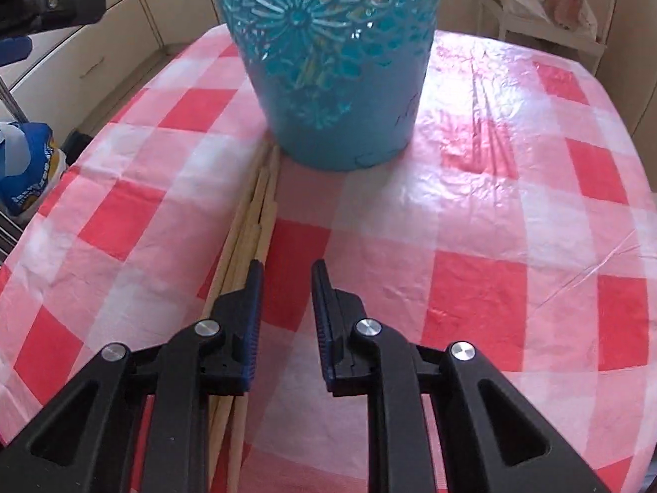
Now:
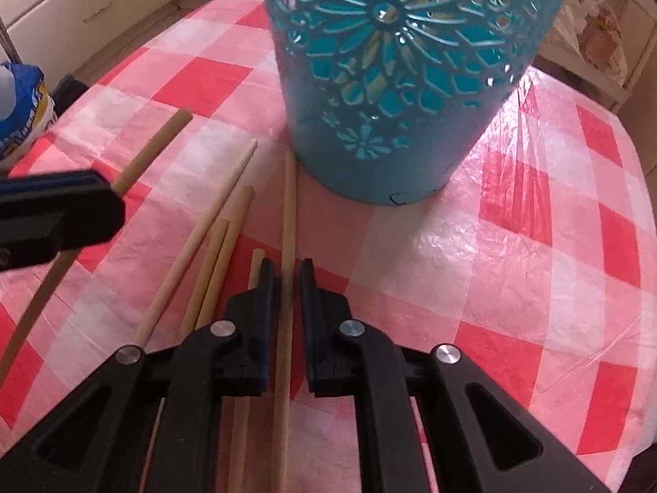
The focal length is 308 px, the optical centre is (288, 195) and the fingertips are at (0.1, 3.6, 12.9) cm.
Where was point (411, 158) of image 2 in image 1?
[357, 120]
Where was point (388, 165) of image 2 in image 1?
[341, 131]
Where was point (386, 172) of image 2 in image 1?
[342, 137]
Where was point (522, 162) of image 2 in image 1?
[478, 117]
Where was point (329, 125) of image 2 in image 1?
[289, 108]
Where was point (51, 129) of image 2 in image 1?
[73, 165]
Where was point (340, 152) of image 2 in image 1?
[303, 129]
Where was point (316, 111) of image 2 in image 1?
[278, 100]
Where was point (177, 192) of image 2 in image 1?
[188, 190]
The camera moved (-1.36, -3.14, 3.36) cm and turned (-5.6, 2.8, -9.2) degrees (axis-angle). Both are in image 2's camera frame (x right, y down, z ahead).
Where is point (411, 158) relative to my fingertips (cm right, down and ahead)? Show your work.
Match in image 1: (357, 120)
Lens distortion: small
Without the rotation = (357, 120) rotated by (5.6, -2.8, 9.2) degrees = (357, 100)
Shift in y = 100 − 158 = -58 px
Pixels from centre = 100 − 195 = -95 px
Depth = (focal length × move down − pixels from centre × move ahead) / shift = (308 × (-3.14) − (-95) × 3.36) / (-58) = (-967.12 − (-319.2)) / (-58) = -647.92 / (-58) = 11.2 cm
Right of the camera ≈ 4.8 cm
Down from the camera ≈ -1.4 cm
From the fingertips = (right, down, depth) − fingertips = (4.8, -1.4, 11.2) − (0.1, 3.6, 12.9) = (4.7, -5.0, -1.7) cm
Between the fingers? no
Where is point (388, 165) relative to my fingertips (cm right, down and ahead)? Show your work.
Match in image 1: (341, 131)
Lens distortion: small
Without the rotation = (341, 131) rotated by (5.6, -2.8, 9.2) degrees = (339, 108)
Shift in y = 108 − 165 = -57 px
Pixels from centre = 108 − 195 = -87 px
Depth = (focal length × move down − pixels from centre × move ahead) / shift = (308 × (-3.14) − (-87) × 3.36) / (-57) = (-967.12 − (-292.32)) / (-57) = -674.8 / (-57) = 11.8 cm
Right of the camera ≈ 4.0 cm
Down from the camera ≈ -1.2 cm
From the fingertips = (right, down, depth) − fingertips = (4.0, -1.2, 11.8) − (0.1, 3.6, 12.9) = (3.9, -4.8, -1.1) cm
Between the fingers? no
